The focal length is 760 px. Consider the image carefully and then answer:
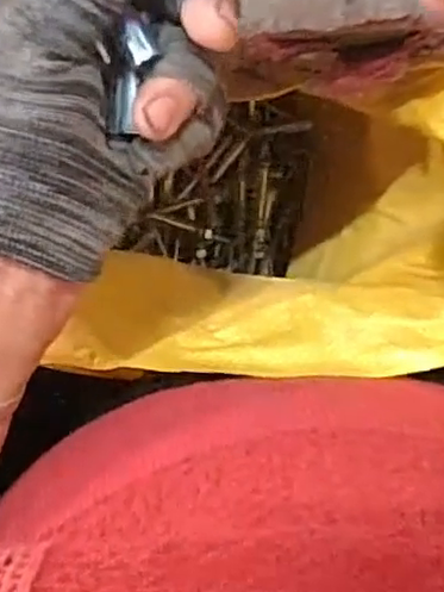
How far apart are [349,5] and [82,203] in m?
0.145

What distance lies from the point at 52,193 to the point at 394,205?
282 mm

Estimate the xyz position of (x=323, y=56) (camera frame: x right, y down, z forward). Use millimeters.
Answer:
(45, -107, 336)

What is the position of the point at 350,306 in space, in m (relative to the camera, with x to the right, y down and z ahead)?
(0.059, 0.003, 0.371)

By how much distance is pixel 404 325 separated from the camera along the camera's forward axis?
0.360 metres

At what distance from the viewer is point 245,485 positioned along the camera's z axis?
28.4 centimetres

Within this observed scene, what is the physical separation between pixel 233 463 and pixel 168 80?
14.2 centimetres

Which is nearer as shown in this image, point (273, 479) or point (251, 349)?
point (273, 479)

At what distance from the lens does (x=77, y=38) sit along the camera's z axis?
0.746ft

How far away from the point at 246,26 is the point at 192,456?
0.576 ft

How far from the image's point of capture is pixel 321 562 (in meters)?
0.236

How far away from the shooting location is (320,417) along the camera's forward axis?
0.306 m

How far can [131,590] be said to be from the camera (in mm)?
220

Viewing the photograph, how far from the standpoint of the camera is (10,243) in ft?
0.790

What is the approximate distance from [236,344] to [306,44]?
0.140 metres

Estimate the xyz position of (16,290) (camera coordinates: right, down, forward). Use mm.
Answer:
(-71, -2, 254)

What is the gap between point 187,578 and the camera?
0.225 m

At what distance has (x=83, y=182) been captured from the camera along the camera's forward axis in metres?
0.245

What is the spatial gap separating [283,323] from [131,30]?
6.82 inches
